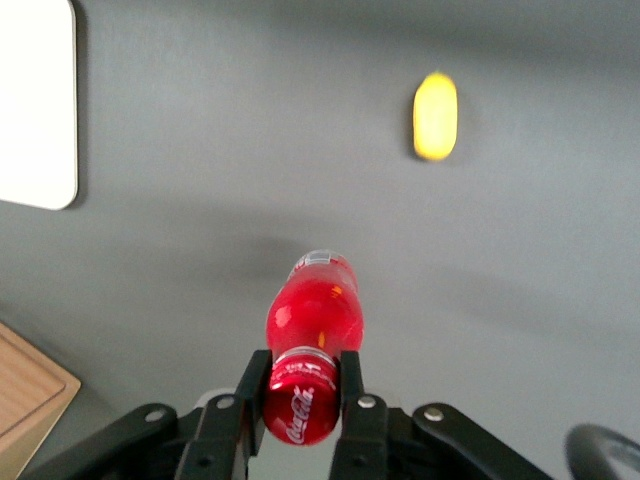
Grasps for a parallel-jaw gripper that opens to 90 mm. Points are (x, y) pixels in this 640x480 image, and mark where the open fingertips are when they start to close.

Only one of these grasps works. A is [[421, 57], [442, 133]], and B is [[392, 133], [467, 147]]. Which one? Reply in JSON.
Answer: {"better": "B", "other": "finger_hits_object"}

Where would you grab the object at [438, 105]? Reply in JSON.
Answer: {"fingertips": [[402, 121], [461, 116]]}

